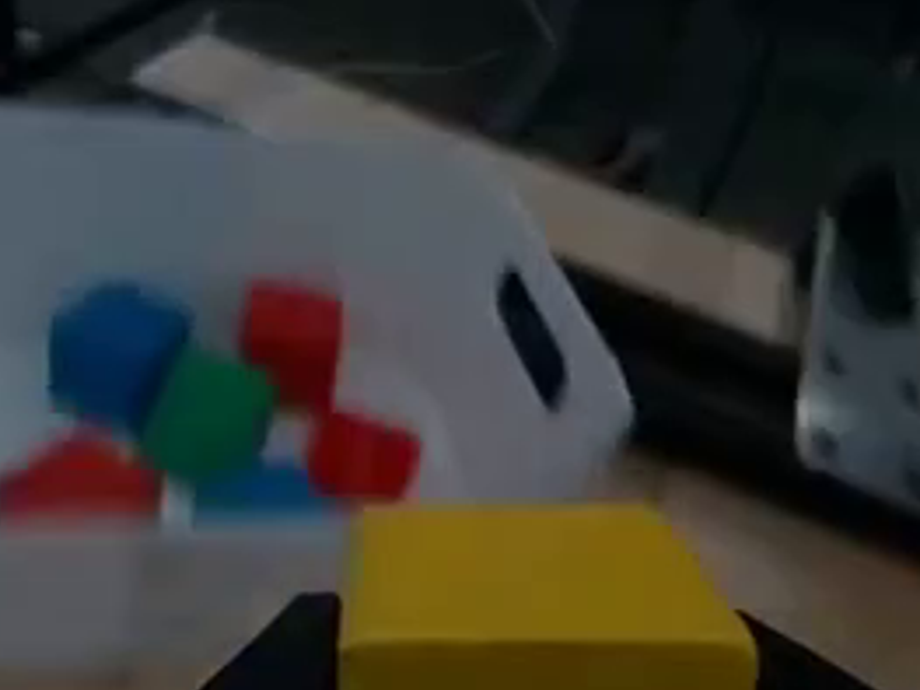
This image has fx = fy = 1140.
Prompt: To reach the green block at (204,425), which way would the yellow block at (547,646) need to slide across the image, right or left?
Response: left

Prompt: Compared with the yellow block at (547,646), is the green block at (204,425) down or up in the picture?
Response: up

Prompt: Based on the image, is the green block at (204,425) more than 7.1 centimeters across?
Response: no

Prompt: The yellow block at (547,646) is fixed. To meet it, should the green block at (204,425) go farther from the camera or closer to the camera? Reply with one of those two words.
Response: closer

